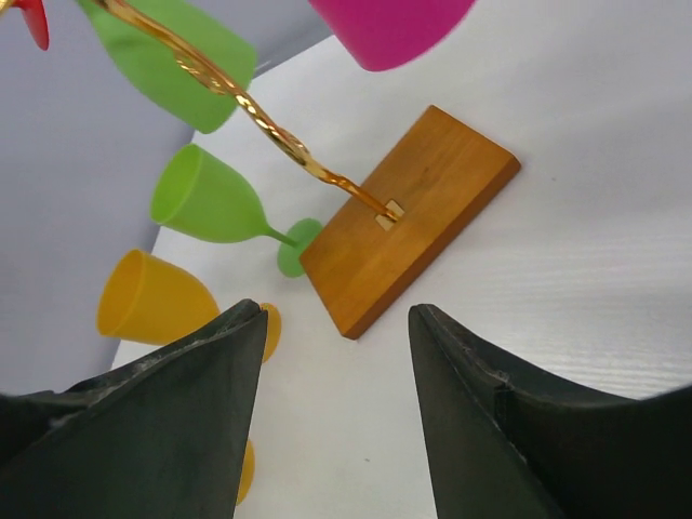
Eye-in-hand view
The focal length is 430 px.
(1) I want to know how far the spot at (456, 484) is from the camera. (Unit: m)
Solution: 0.091
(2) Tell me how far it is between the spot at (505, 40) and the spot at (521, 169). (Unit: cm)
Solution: 15.4
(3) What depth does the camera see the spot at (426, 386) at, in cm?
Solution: 12.3
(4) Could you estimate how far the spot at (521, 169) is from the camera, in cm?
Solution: 35.0
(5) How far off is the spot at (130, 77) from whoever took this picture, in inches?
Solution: 11.9
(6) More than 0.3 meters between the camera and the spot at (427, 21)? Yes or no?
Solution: No.
